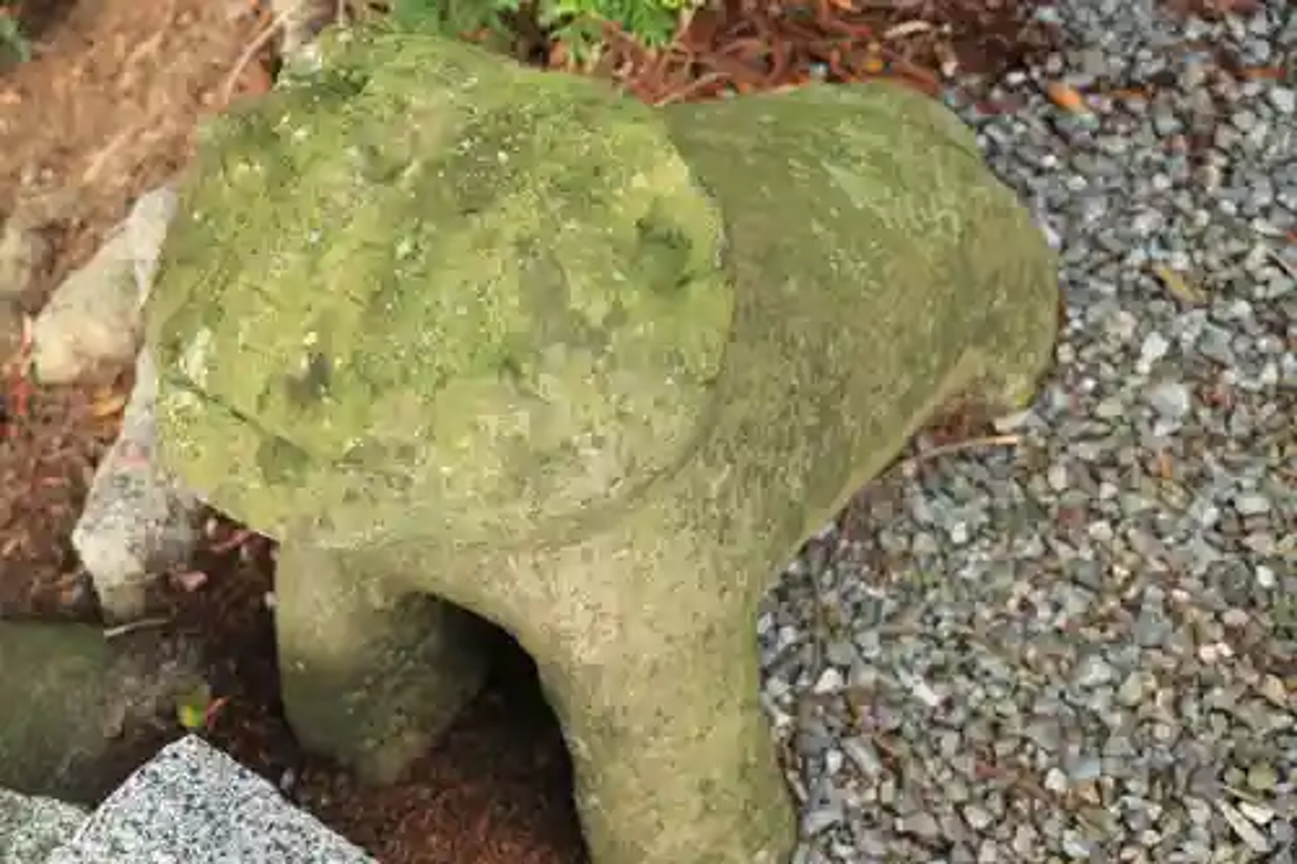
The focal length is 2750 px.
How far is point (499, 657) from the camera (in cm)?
198.6
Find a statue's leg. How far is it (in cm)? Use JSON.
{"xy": [369, 660], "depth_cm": 186.4}
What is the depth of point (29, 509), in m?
2.158
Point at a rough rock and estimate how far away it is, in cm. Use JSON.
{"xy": [133, 509], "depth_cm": 207.4}
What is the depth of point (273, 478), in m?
1.414
